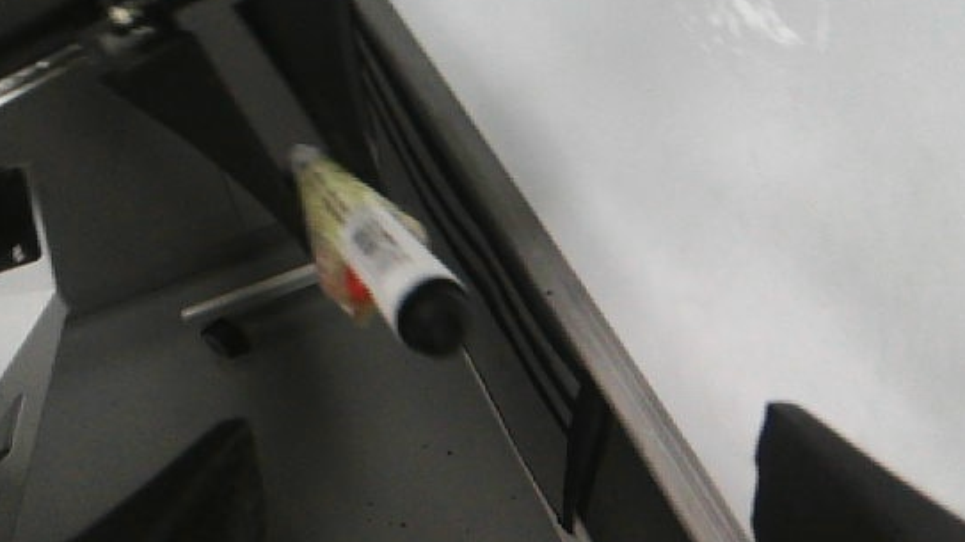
Question: In this wrist-cam shot, is the whiteboard seen at (763, 63) right of the fingers? Answer yes or no.
Answer: Yes

Question: Report the distance the whiteboard seen at (763, 63) lies ahead of the fingertips along the gripper's heading. (in inches) Reply in plain English.
Answer: Moving straight along its axis, the tool tip reaches the level of the whiteboard seen at (763, 63) after 9.3 in.

